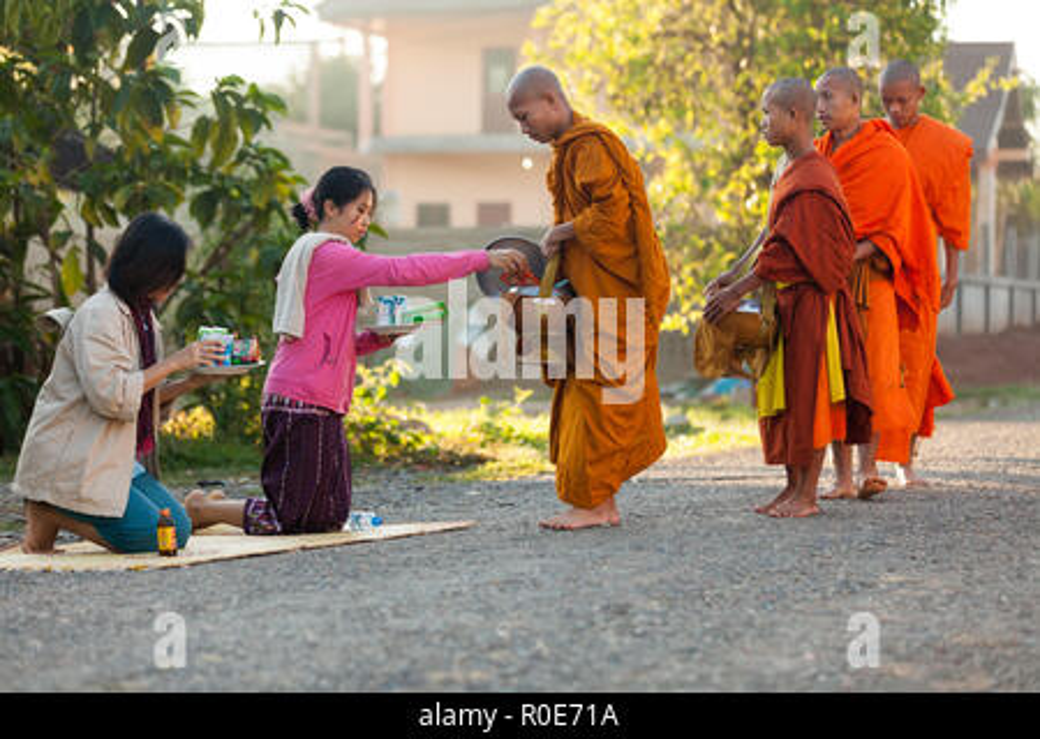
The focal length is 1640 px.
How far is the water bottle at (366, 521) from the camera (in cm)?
686.7
